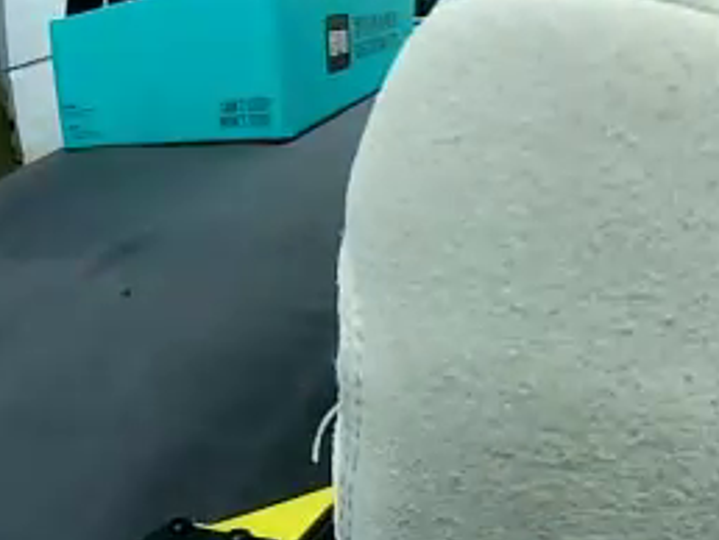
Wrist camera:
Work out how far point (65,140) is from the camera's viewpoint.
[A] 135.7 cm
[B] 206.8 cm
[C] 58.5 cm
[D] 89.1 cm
C
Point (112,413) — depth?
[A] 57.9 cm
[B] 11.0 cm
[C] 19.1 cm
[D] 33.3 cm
C
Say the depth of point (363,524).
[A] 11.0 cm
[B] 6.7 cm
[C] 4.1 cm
B
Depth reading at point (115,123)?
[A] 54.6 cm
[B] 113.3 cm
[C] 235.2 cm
A
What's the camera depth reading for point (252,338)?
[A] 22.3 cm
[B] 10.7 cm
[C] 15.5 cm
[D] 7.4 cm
A
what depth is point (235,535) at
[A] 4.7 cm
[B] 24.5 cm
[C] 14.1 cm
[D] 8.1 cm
D
